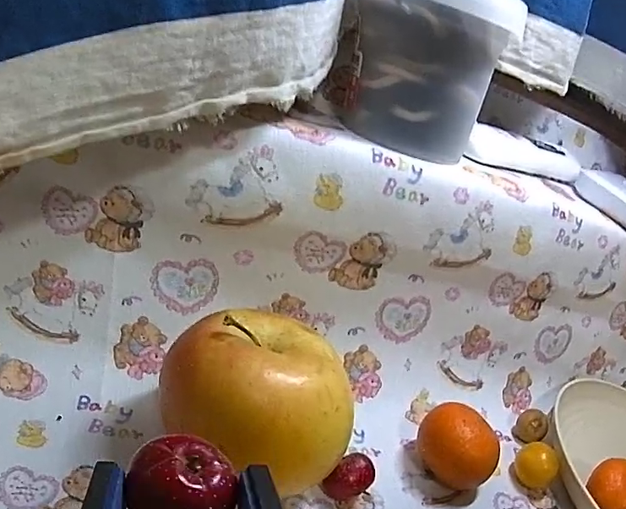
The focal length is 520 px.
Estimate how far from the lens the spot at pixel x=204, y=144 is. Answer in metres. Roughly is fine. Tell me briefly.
Roughly 0.24 m.

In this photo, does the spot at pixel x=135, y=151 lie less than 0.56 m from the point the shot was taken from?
Yep

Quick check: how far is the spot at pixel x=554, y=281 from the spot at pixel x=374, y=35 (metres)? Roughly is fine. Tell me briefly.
Estimated: 0.19 m.

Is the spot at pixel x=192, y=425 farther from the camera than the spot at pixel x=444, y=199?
Nope

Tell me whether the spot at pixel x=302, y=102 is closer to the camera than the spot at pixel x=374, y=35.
Nope

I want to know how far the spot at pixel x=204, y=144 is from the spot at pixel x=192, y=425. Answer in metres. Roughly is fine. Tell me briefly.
0.13 m

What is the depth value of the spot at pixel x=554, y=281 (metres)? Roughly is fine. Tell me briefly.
Somewhere near 0.33 m.

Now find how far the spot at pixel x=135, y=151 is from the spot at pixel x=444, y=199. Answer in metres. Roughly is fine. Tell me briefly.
Around 0.17 m, point to point.

